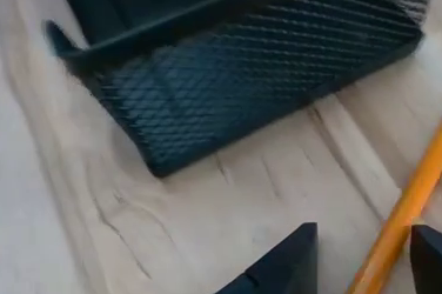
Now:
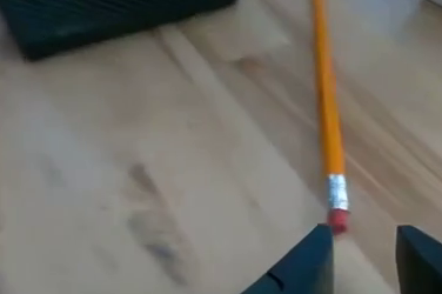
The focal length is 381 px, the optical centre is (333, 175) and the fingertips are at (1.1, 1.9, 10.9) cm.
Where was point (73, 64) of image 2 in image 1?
[210, 175]
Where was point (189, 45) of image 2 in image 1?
[352, 124]
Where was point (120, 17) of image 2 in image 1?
[268, 106]
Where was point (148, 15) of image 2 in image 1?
[303, 95]
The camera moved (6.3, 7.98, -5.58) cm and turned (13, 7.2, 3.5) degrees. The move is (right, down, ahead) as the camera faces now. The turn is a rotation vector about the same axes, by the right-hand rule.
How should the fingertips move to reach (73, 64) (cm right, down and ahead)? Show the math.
Match in image 1: (210, 175)
Lens distortion: small
Corrected for the turn = (210, 175) rotated by (-13, -7.2, -3.5) degrees = (153, 275)
Shift in y = 275 - 64 = 211 px
Pixels from centre = 275 - 175 = 100 px
Depth = (focal length × move down - pixels from centre × move ahead) / shift = (381 × 7.98 - 100 × (-5.58)) / 211 = (3040.38 - (-558)) / 211 = 3598.38 / 211 = 17.1 cm
Right of the camera ≈ -11.8 cm
Down from the camera ≈ -5.1 cm
Offset = (right, down, depth) - fingertips = (-11.8, -5.1, 17.1) - (1.1, 1.9, 10.9) = (-12.9, -7.0, 6.2) cm
Between the fingers? no
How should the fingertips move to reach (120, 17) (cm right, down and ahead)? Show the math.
Match in image 1: (268, 106)
Lens distortion: small
Corrected for the turn = (268, 106) rotated by (-13, -7.2, -3.5) degrees = (217, 198)
Shift in y = 198 - 17 = 181 px
Pixels from centre = 198 - 175 = 23 px
Depth = (focal length × move down - pixels from centre × move ahead) / shift = (381 × 7.98 - 23 × (-5.58)) / 181 = (3040.38 - (-128.34)) / 181 = 3168.72 / 181 = 17.5 cm
Right of the camera ≈ -9.9 cm
Down from the camera ≈ -7.4 cm
Offset = (right, down, depth) - fingertips = (-9.9, -7.4, 17.5) - (1.1, 1.9, 10.9) = (-11.0, -9.3, 6.6) cm
Between the fingers? no
